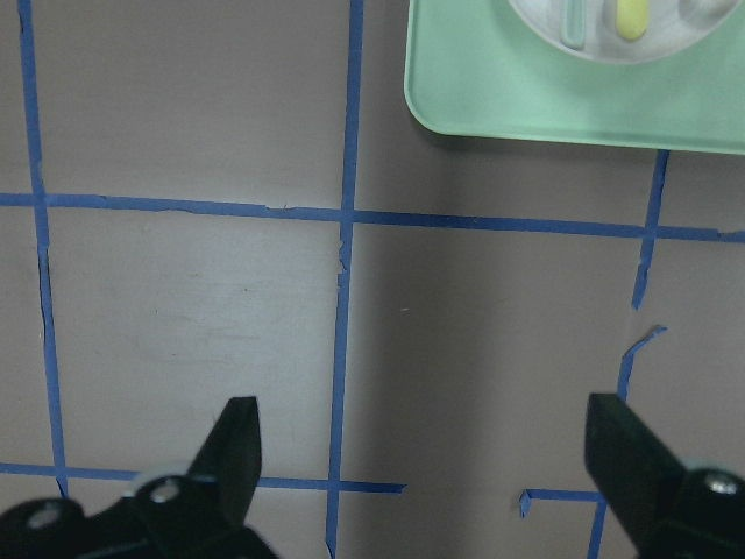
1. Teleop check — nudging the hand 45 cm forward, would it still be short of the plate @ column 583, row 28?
No
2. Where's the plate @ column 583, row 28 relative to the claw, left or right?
Right
